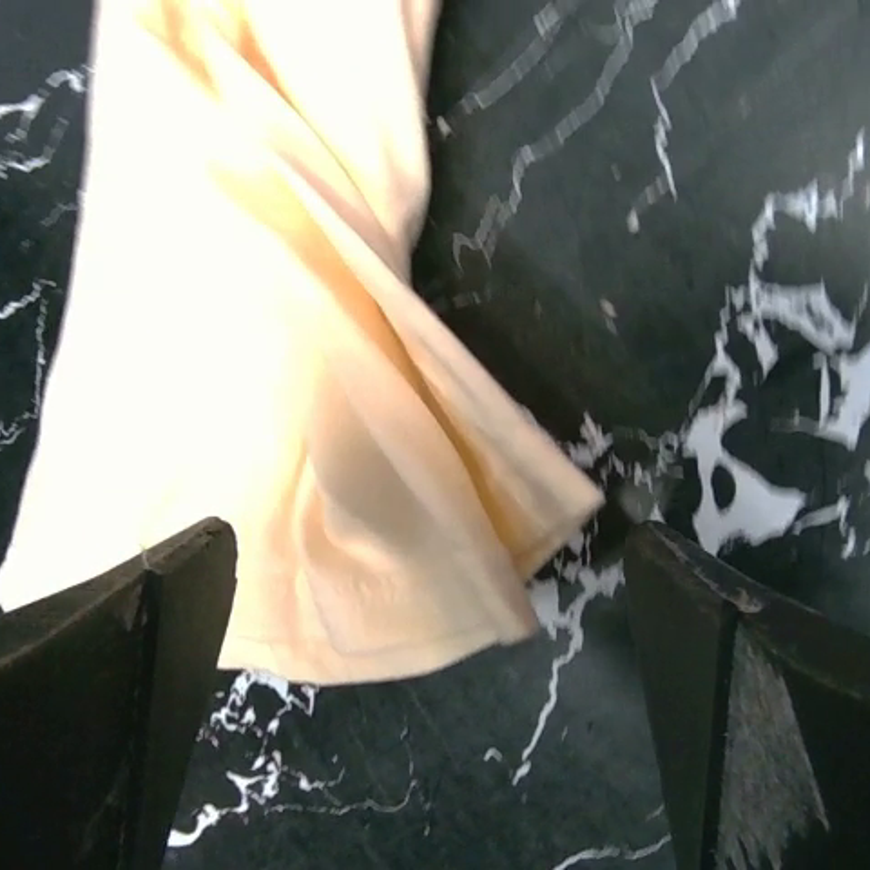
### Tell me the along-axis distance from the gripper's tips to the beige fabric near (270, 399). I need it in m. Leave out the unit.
0.048

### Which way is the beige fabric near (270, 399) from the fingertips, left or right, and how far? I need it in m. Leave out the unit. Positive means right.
-0.039

